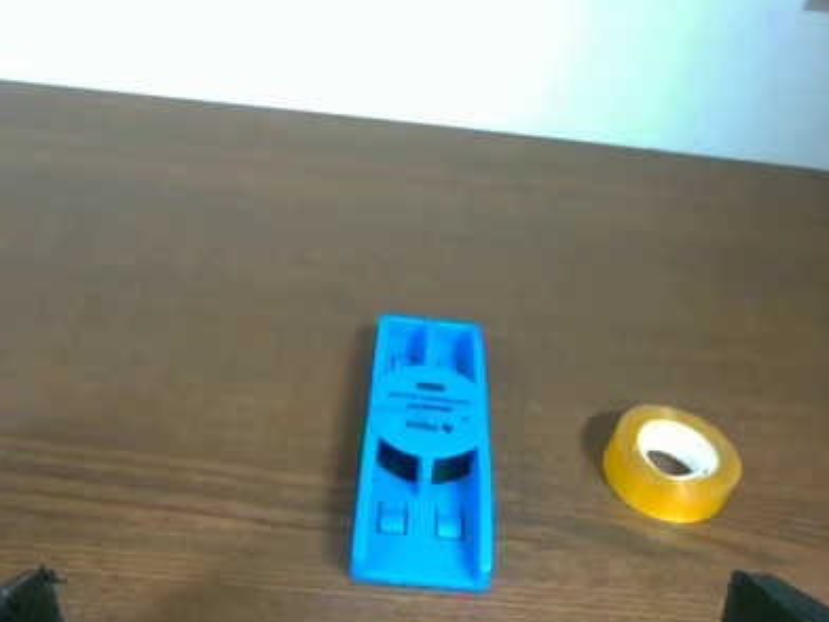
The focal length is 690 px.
With a forward move of 7.3 cm, do the fingertips end up short of where they'd be level with the small yellow tape roll?
Options: Yes | No
Yes
With the small yellow tape roll as the reference, is the blue plastic case @ 428,506 to its left or right in the image?
Options: left | right
left
